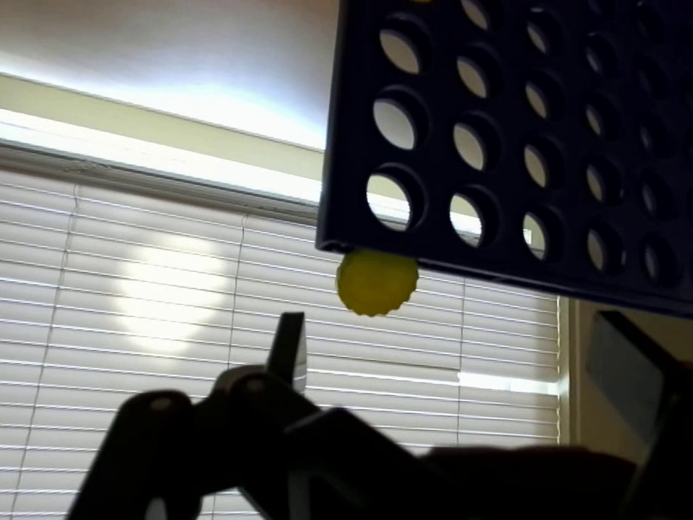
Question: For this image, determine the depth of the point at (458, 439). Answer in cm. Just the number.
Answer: 73.1

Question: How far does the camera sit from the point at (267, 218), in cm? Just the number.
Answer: 67.9

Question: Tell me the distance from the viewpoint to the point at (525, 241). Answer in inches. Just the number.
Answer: 8.4

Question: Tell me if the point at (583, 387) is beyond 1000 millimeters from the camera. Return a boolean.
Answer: false

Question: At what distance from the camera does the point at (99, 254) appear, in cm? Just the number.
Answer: 60.2

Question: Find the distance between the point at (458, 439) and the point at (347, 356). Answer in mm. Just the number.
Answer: 201

